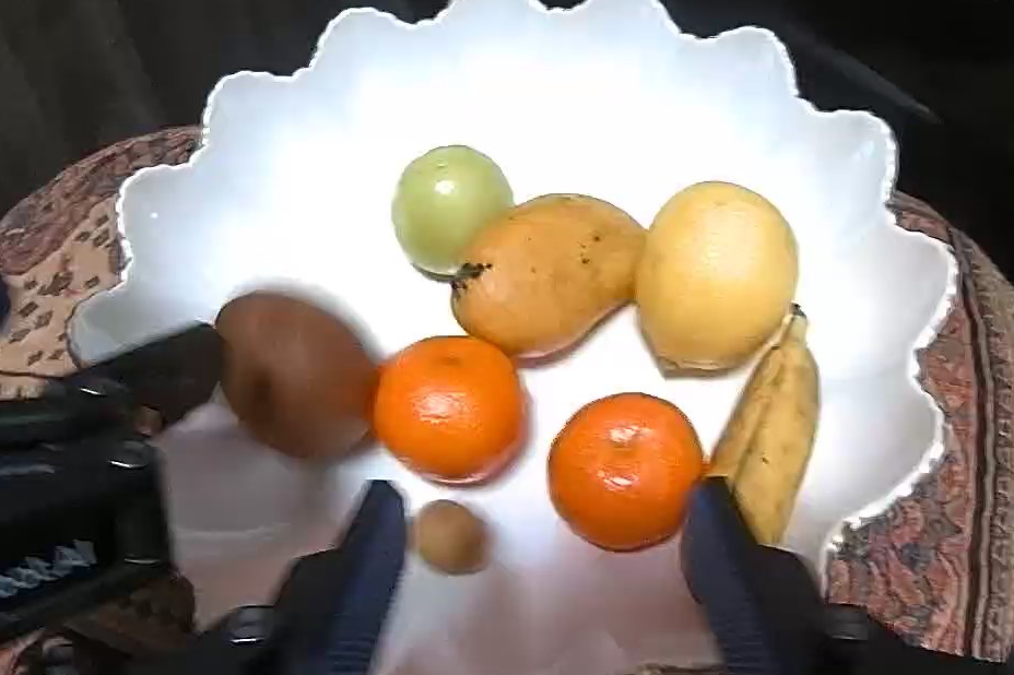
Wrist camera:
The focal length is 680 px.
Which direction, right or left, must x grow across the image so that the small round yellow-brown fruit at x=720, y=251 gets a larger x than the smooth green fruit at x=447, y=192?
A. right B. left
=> A
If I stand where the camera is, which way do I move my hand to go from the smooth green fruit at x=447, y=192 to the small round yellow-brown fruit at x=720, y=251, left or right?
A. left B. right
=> B
